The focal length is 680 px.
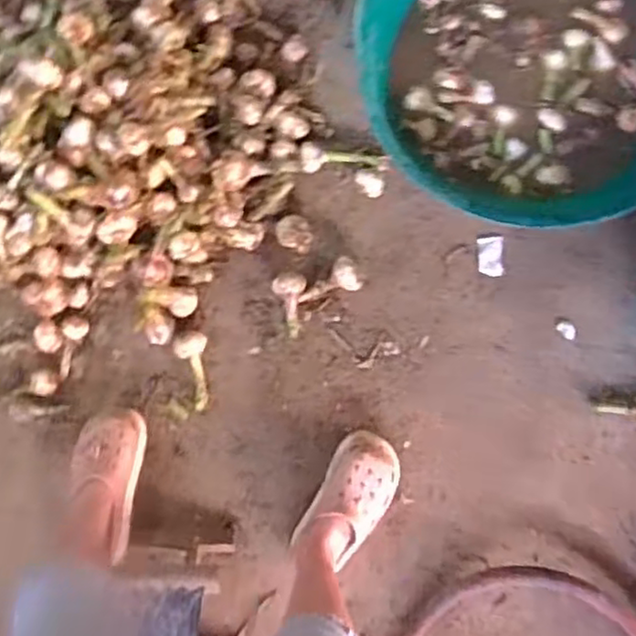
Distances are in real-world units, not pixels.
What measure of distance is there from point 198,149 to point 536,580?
0.954m

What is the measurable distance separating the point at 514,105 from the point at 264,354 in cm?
61.7

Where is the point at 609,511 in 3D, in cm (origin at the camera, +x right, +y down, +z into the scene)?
(51.2, 33.8, 127.5)

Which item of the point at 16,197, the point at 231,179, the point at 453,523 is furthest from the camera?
the point at 453,523

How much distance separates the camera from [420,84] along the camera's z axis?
1.178m

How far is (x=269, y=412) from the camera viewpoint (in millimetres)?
1255

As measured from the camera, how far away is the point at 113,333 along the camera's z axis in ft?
4.174

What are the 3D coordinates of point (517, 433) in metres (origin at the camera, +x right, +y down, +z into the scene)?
(0.359, 0.206, 1.286)

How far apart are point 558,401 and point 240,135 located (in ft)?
2.451

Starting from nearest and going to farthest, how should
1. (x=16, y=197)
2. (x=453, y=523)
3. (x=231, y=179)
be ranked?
(x=16, y=197)
(x=231, y=179)
(x=453, y=523)

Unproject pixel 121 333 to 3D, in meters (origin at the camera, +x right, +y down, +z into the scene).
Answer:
(-0.380, 0.027, 1.275)

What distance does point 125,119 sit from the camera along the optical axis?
3.429ft

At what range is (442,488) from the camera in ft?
4.165

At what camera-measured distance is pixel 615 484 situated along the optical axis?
50.29 inches

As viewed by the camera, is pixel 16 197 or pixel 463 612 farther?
pixel 463 612

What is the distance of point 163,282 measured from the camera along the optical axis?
118.3cm

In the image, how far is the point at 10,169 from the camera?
1.009 m

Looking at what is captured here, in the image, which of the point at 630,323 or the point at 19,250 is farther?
the point at 630,323

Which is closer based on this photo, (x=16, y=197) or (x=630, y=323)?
(x=16, y=197)

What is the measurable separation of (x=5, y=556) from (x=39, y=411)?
285 mm

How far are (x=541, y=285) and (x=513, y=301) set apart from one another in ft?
0.184

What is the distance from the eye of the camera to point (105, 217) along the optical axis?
1.047 m

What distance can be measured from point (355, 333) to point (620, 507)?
562 millimetres
